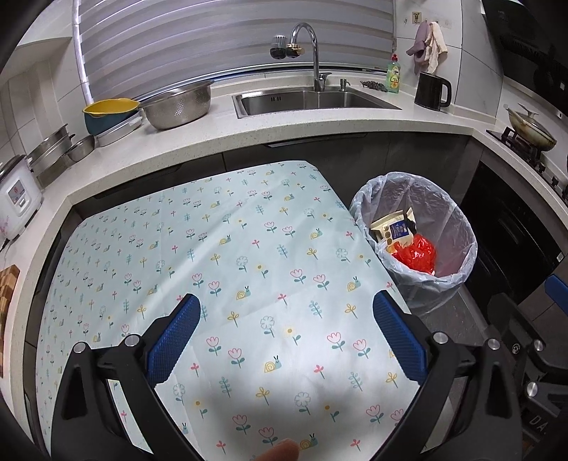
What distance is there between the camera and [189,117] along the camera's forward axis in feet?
1.891

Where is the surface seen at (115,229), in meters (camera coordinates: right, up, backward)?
(-0.371, 0.001, -0.375)

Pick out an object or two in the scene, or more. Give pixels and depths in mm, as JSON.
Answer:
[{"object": "bin", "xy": [447, 280], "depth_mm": 243}, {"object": "sink", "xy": [312, 101], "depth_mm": 882}, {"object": "flowered tablecloth", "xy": [213, 266], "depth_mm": 296}]

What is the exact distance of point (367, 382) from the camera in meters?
0.175

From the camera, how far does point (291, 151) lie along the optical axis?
54.6cm

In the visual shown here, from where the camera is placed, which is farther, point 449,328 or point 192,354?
point 449,328

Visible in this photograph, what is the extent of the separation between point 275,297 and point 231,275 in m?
0.068

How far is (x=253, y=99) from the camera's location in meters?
0.834

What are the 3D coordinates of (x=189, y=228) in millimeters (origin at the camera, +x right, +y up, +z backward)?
(-164, 2, -353)

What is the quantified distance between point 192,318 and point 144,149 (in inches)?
22.96

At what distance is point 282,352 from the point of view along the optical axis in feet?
0.687

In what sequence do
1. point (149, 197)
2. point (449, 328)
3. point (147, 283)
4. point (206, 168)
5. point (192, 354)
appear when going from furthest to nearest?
point (449, 328)
point (206, 168)
point (149, 197)
point (147, 283)
point (192, 354)

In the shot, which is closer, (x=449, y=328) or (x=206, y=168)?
(x=206, y=168)

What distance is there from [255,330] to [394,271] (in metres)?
0.194

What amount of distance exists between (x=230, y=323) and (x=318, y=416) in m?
0.146

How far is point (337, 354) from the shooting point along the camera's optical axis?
20.2cm

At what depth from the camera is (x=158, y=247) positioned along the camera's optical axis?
0.328 meters

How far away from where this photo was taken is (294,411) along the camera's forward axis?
6.40 inches
